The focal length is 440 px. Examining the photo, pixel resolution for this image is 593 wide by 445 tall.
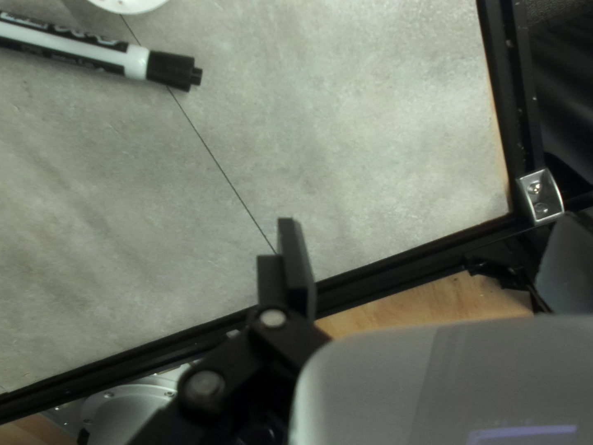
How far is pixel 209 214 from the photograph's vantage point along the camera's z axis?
0.28m

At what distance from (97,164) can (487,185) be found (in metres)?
0.24

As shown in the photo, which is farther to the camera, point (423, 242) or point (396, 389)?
point (423, 242)

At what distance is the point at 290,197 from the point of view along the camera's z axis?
0.933 feet

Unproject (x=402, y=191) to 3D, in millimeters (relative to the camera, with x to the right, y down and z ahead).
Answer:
(68, -20, 292)

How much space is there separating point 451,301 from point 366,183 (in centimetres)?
14.0

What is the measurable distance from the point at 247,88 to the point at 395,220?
0.438 ft

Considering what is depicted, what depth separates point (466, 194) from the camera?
0.30 metres

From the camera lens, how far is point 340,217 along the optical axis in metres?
0.30

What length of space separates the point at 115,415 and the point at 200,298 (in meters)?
0.16

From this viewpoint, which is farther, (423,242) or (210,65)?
(423,242)

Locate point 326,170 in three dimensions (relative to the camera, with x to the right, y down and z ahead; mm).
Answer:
(18, -32, 277)

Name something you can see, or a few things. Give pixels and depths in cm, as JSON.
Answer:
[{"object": "marker", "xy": [78, 50], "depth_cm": 20.2}]

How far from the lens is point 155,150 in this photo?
254 mm

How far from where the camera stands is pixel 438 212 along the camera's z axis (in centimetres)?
30.4

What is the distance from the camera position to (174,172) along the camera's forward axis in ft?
0.86

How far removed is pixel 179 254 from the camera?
30.1cm
